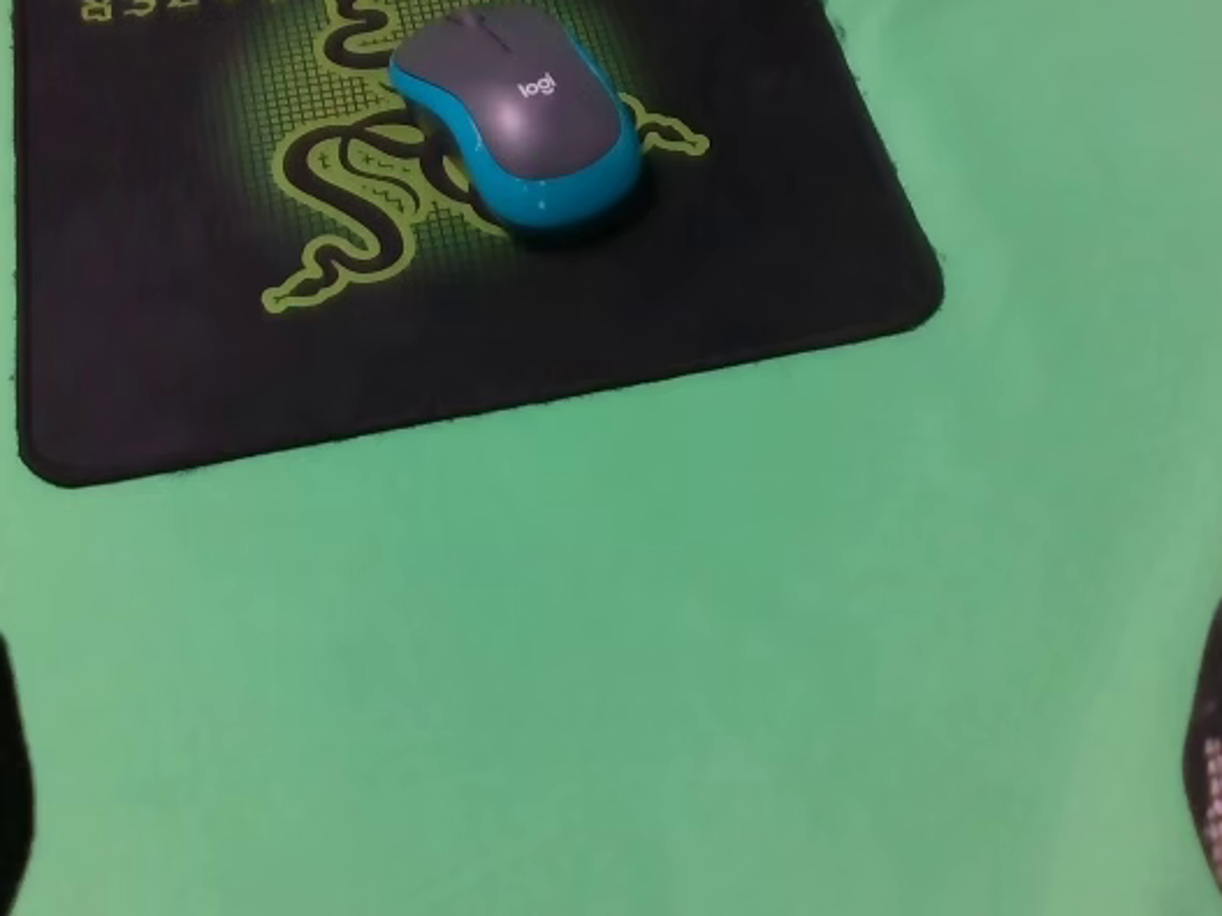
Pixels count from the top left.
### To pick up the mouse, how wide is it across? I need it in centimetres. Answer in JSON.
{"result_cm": 5.2}

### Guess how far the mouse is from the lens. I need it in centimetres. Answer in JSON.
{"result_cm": 41.7}

